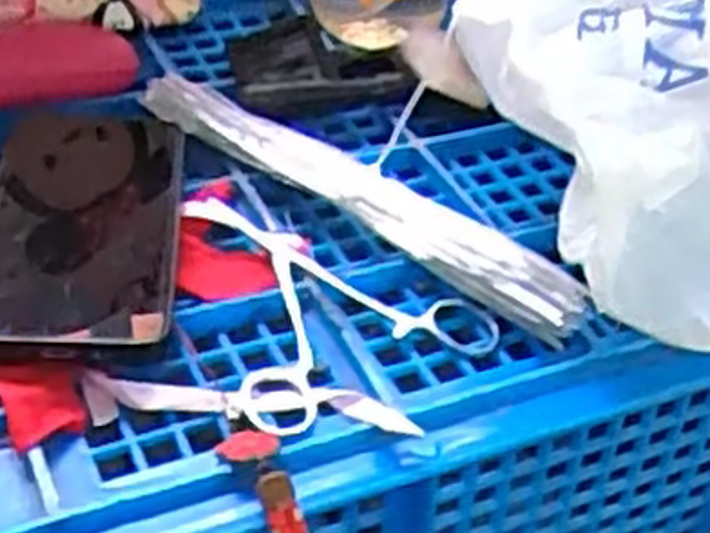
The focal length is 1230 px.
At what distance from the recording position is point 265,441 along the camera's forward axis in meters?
0.45

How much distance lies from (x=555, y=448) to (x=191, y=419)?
0.15 metres

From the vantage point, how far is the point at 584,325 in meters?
0.49

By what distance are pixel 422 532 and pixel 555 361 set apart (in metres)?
0.09

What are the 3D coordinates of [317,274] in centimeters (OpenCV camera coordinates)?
(-1.5, 0.4, 52.2)

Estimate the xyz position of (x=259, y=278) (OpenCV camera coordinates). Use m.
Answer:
(-0.040, 0.005, 0.531)

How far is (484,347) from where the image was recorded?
0.50m

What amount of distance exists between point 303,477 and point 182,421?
0.05 metres

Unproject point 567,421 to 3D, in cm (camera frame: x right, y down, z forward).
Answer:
(8.2, 6.0, 46.8)

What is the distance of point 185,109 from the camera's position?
59.5cm

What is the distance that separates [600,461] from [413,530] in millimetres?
88

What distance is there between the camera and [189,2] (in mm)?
705

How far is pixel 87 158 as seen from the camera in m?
0.68

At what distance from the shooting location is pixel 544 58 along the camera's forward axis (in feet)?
1.63

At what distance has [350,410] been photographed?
465 millimetres

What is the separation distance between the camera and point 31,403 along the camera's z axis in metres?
0.45

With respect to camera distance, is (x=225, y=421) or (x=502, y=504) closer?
(x=225, y=421)

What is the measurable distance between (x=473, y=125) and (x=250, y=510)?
270mm

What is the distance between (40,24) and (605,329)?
1.040 ft
